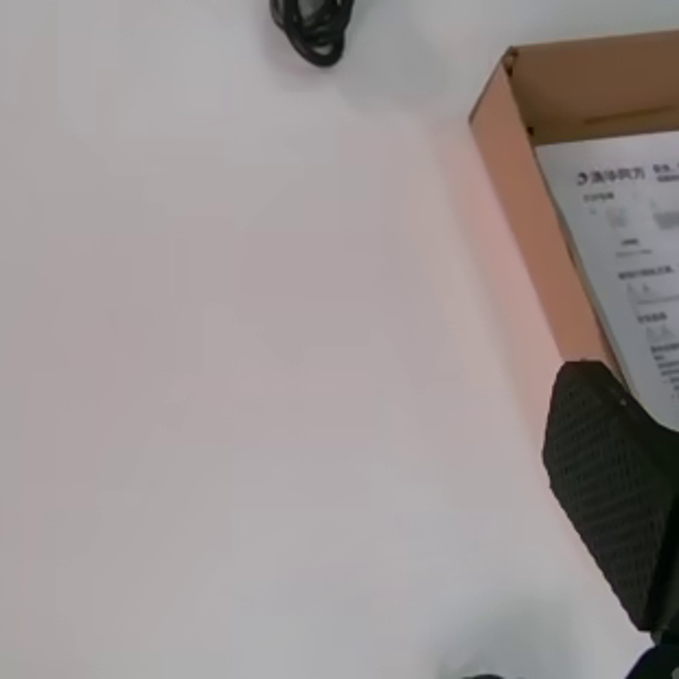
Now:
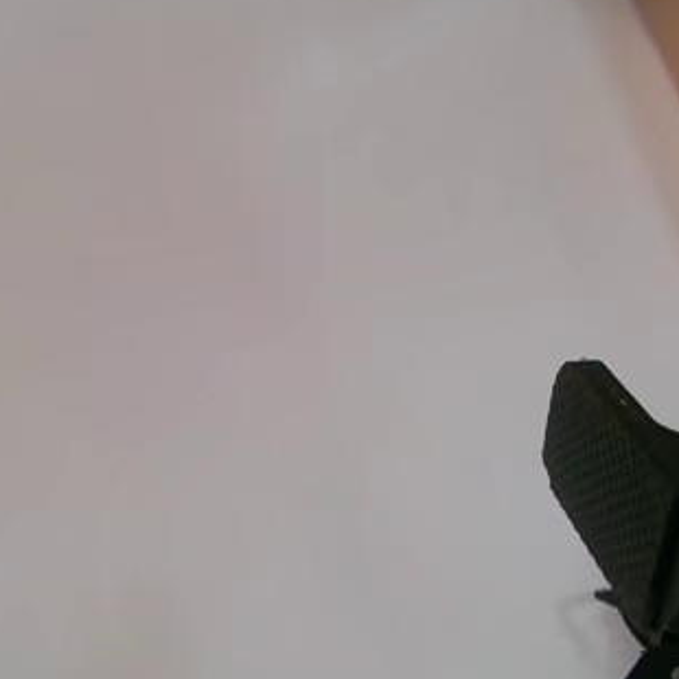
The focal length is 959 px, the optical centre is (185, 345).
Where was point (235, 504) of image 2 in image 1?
[102, 613]
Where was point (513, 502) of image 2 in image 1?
[354, 619]
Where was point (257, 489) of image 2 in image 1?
[123, 600]
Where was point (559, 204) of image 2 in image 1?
[411, 348]
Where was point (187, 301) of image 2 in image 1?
[71, 421]
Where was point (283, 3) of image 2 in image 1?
[178, 152]
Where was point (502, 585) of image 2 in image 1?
out of view
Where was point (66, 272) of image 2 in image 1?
out of view
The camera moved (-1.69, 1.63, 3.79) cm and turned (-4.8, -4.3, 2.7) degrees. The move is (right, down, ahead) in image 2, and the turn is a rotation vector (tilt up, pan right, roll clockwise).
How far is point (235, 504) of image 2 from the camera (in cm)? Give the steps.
Same point in image 1: (102, 613)
Lens distortion: small
Without the rotation = (102, 613) rotated by (4.8, 4.3, -2.7) degrees = (186, 529)
Disparity in x = 186 - 235 = -49 px
Pixels from centre = 186 - 185 = 1 px
Depth = (focal length · move right - pixels from centre · move ahead) / disparity = (959 · (-1.69) - 1 · 3.79) / (-49) = (-1620.71 - 3.79) / (-49) = -1624.5 / (-49) = 33.2 cm
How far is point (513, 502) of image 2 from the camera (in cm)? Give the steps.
Same point in image 1: (354, 619)
Lens distortion: small
Without the rotation = (354, 619) rotated by (4.8, 4.3, -2.7) degrees = (436, 528)
Disparity in x = 436 - 513 = -77 px
Pixels from centre = 436 - 185 = 251 px
Depth = (focal length · move right - pixels from centre · move ahead) / disparity = (959 · (-1.69) - 251 · 3.79) / (-77) = (-1620.71 - 951.29) / (-77) = -2572 / (-77) = 33.4 cm
